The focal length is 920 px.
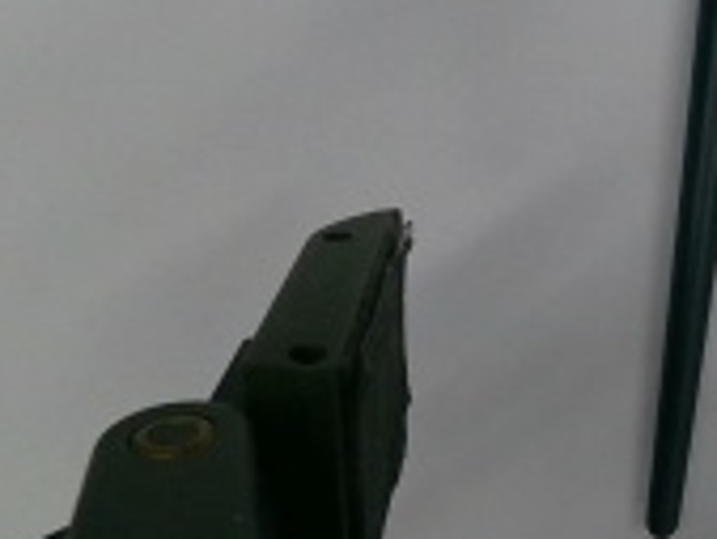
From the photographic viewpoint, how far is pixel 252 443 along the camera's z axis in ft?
0.253

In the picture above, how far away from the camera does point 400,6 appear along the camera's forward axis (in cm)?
14.8

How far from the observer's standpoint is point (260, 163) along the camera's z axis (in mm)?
156

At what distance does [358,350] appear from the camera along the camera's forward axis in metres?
0.082

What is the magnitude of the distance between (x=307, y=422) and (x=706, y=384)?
8.6 centimetres

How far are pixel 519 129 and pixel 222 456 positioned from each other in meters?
0.087

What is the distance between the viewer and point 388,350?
0.096 meters

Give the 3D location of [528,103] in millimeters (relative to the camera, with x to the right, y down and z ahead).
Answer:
(27, -26, 144)

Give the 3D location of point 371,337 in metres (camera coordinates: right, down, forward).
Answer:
(0.001, 0.006, 0.086)

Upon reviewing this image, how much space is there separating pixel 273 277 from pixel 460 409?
38mm

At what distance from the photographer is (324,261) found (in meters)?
0.099

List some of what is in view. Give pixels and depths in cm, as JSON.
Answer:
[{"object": "slim dark pencil", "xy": [702, 180], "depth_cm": 13.5}]

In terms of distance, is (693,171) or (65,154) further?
(65,154)

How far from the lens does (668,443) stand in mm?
139

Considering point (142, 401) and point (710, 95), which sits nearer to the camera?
point (710, 95)

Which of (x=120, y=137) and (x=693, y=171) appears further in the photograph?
(x=120, y=137)

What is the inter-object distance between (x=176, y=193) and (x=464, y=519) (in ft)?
0.237

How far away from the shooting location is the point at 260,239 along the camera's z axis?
0.157 meters
